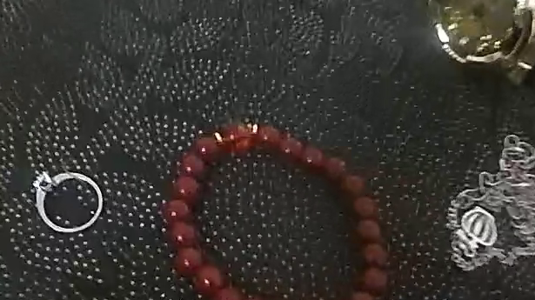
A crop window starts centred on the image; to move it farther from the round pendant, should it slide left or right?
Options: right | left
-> left
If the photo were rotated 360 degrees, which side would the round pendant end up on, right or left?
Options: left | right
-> right
